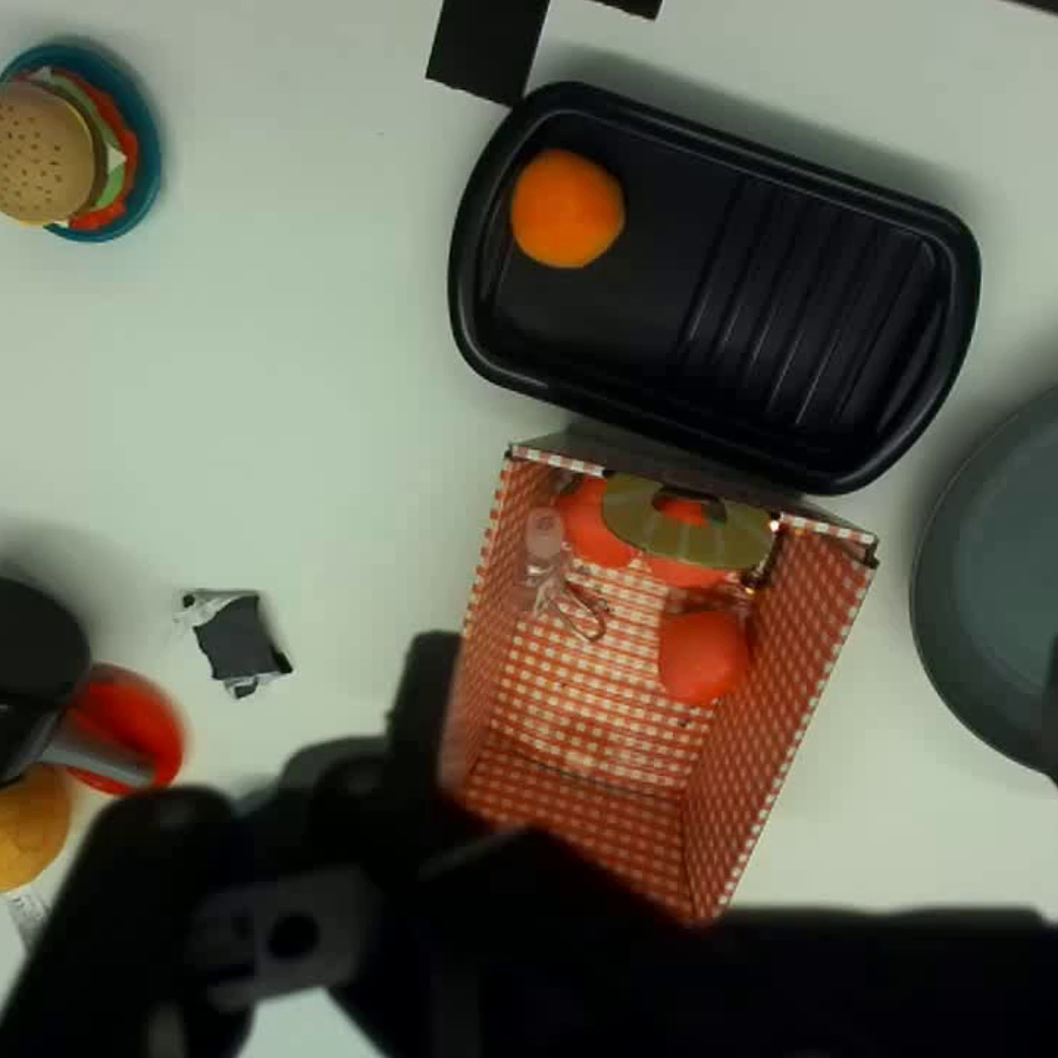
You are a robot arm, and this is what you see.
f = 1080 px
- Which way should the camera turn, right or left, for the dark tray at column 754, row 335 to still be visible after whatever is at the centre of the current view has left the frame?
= right
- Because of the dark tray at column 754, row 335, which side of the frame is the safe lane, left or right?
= left
